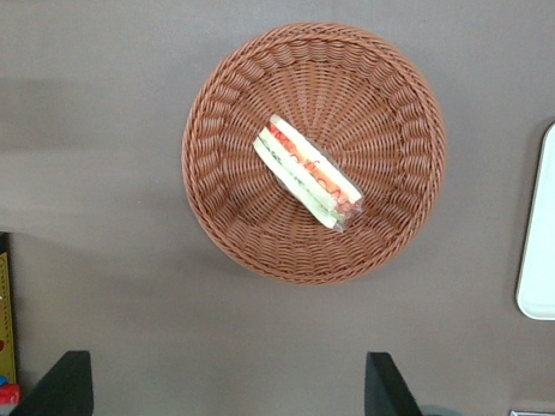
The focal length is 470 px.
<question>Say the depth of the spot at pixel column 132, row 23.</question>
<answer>Depth: 53.2 centimeters.</answer>
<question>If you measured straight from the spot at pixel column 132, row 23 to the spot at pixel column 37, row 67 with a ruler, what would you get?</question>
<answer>Around 12.6 centimeters.</answer>
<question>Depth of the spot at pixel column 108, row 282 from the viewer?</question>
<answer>It's about 60.5 centimeters away.</answer>
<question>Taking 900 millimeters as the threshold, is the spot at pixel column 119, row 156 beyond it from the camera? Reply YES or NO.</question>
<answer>NO.</answer>
